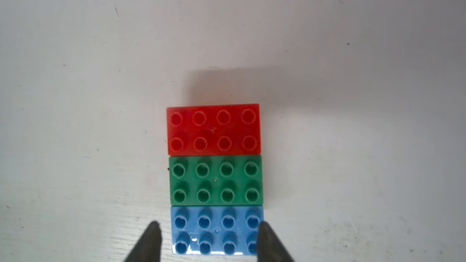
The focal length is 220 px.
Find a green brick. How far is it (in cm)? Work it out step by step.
Position in the image: (221, 178)
Edge pixels: (170, 181), (262, 179)
Span in pixels = √((262 - 170)² + (181 - 179)²) = 92 px
Actual span ≈ 6.1 cm
Distance from the camera = focal length × actual span / span in pixels = 220 × 6.1 / 92 = 14.6 cm
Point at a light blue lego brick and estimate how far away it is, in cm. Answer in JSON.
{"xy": [217, 229], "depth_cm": 14.7}
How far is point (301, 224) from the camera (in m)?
0.18
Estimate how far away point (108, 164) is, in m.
0.19
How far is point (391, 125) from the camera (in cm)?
17.8
